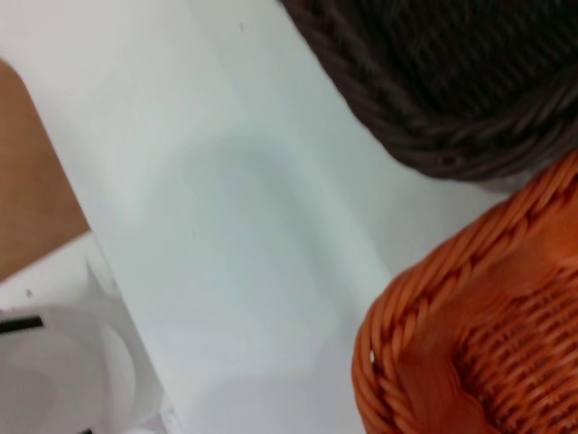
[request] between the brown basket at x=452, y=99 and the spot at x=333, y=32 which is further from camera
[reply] From the camera's viewpoint, the farther of the brown basket at x=452, y=99 and the spot at x=333, y=32 is the brown basket at x=452, y=99.
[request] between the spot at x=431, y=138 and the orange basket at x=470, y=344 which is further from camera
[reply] From the camera's viewpoint, the farther of the spot at x=431, y=138 and the orange basket at x=470, y=344 is the orange basket at x=470, y=344.
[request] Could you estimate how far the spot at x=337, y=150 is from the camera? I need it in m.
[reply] From the viewpoint of this photo, the spot at x=337, y=150 is 0.269 meters away.
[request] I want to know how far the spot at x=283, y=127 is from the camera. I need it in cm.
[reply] In camera coordinates, the spot at x=283, y=127 has a depth of 27.5 centimeters.
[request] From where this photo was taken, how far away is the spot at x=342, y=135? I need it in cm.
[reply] The z-distance from the camera to the spot at x=342, y=135 is 26.9 centimeters.
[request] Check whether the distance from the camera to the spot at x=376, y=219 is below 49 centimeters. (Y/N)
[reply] Y
